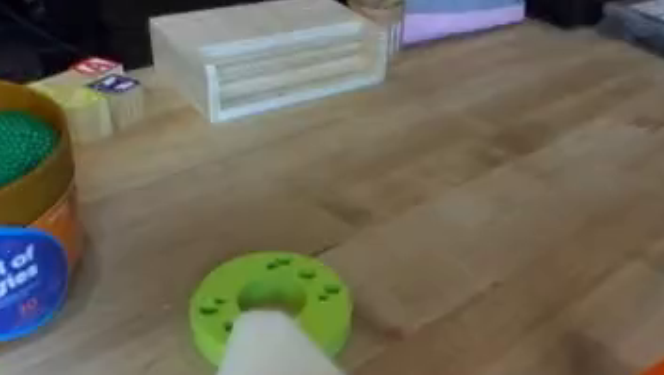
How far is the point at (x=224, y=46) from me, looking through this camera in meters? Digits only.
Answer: 0.615
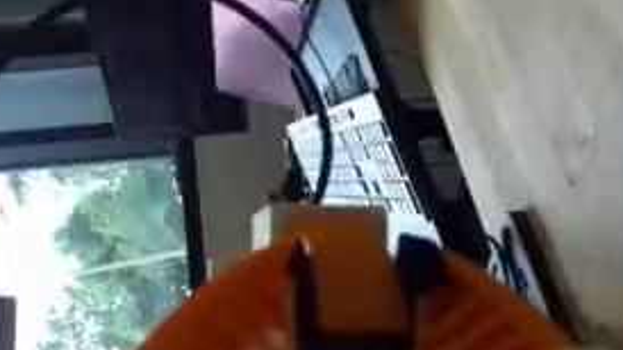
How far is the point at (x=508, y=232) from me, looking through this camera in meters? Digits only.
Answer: 0.517
